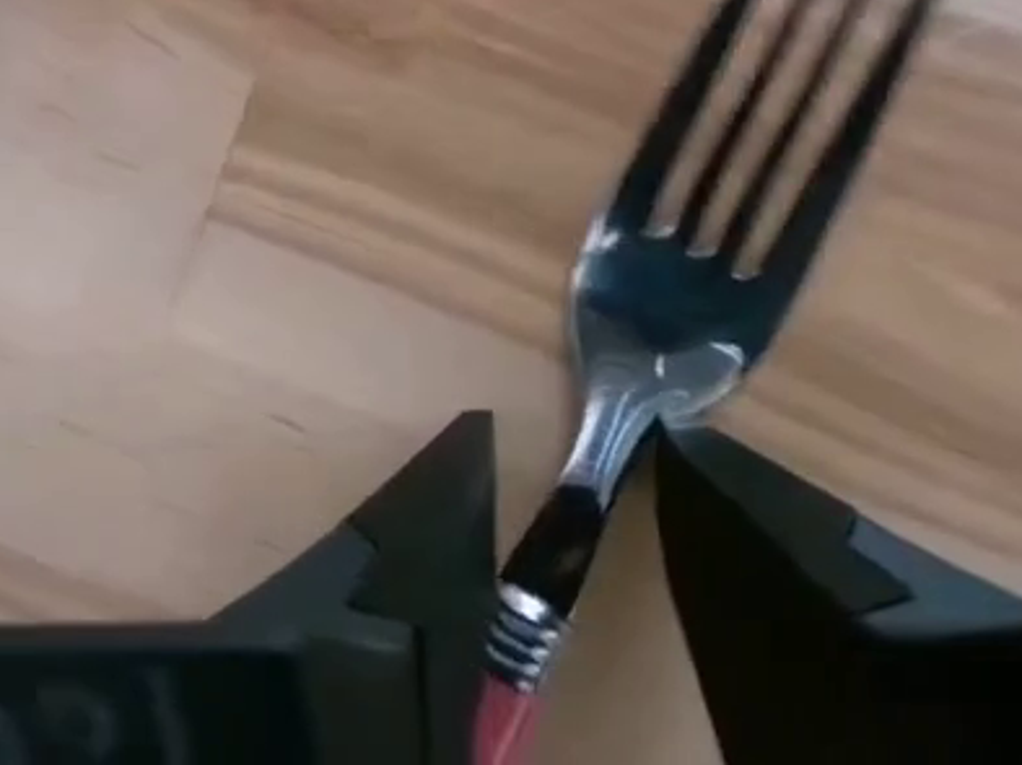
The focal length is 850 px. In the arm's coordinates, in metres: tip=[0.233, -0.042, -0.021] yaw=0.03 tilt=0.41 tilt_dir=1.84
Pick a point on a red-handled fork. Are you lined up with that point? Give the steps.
Red-handled fork: pixel (662, 276)
Spot straight below the gripper: (587, 444)
Offset right in the image: about 0.010 m
Offset up in the image: about 0.022 m
Image right, in the arm's axes = (cos(yaw), sin(yaw)) = (cos(0.03), sin(0.03)) = (1.000, 0.030)
Image up, in the arm's axes = (-sin(yaw), cos(yaw)) = (-0.030, 1.000)
Move = offset right * image right + offset up * image up = 0.010 * (1.000, 0.030) + 0.022 * (-0.030, 1.000) = (0.009, 0.022) m
Target = tip + move = (0.233, -0.042) + (0.009, 0.022) = (0.242, -0.020) m
Distance to move = sqrt(0.009^2 + 0.022^2) = 0.024 m
Lined up (within 0.02 m)? 0.024 >= 0.02, so no
